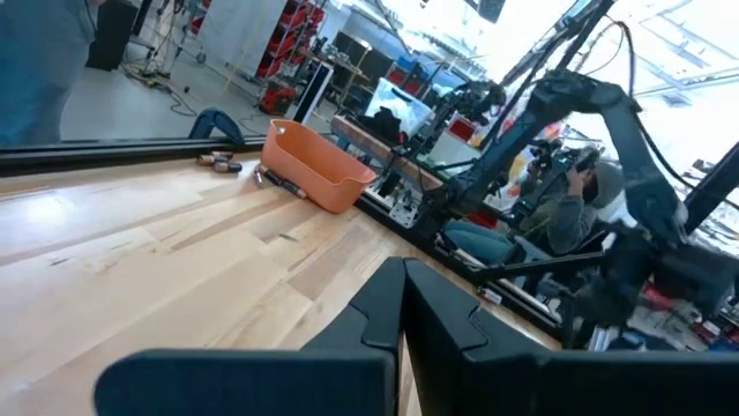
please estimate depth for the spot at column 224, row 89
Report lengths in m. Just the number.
4.59
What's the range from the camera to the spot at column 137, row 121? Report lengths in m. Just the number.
2.71
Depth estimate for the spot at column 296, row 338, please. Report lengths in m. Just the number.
0.35
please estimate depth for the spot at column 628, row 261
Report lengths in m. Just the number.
0.50
